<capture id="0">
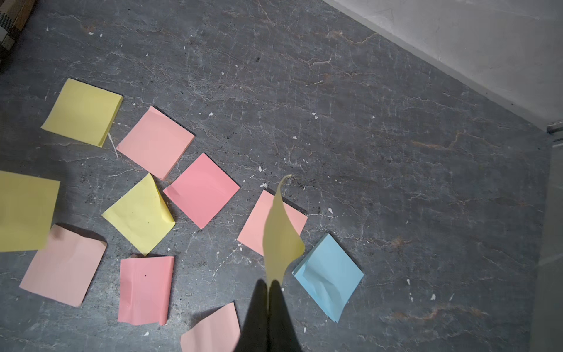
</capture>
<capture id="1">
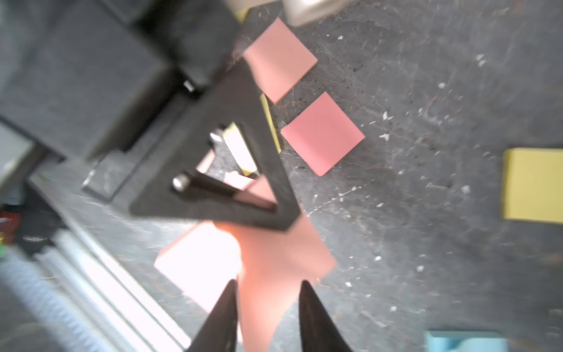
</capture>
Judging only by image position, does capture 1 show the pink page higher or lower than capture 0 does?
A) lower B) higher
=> B)
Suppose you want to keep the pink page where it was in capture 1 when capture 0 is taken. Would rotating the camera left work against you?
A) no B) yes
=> A)
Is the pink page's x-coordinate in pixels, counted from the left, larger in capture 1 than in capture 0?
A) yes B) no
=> A)
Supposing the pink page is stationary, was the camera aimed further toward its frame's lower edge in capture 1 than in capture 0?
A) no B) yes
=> B)
